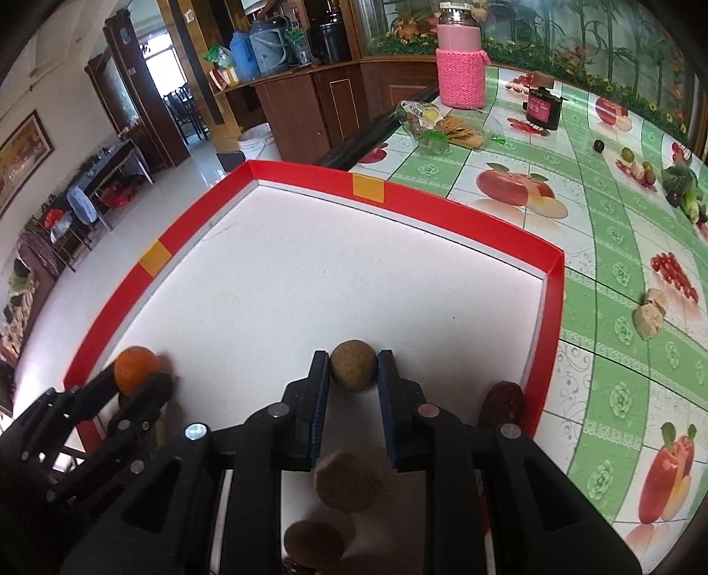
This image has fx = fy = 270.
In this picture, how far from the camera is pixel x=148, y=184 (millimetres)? Its depth is about 2640 millimetres.
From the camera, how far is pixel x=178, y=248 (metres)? Somewhere near 0.190 metres.
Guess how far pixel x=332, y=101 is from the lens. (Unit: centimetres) It's 113.8 centimetres away.
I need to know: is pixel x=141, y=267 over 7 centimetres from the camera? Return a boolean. True
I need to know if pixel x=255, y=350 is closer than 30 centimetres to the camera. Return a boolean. True
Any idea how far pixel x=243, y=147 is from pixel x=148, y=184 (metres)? 2.279 metres or so.
